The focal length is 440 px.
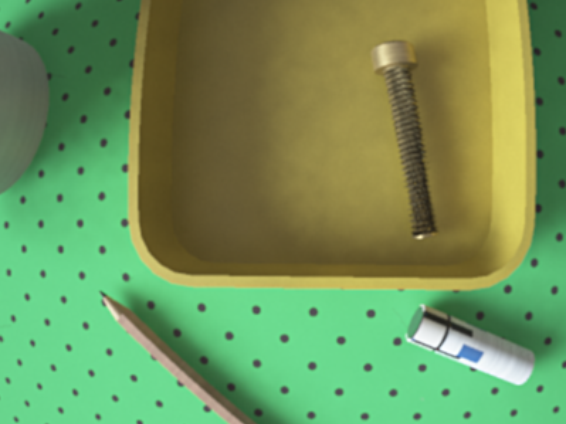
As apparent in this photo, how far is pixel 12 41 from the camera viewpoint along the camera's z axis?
0.495ft

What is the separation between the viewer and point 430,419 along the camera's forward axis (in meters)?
0.15

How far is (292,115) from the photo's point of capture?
0.508 ft

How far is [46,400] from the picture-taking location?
6.79 inches

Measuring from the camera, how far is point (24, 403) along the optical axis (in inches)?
6.86

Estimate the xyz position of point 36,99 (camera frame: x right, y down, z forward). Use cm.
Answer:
(-10.4, -5.0, 16.0)

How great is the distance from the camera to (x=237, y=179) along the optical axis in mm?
157

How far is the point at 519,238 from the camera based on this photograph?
119mm

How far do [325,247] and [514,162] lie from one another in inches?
2.82

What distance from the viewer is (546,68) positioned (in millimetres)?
146

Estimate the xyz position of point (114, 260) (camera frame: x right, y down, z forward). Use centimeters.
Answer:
(-6.8, 1.8, 16.7)
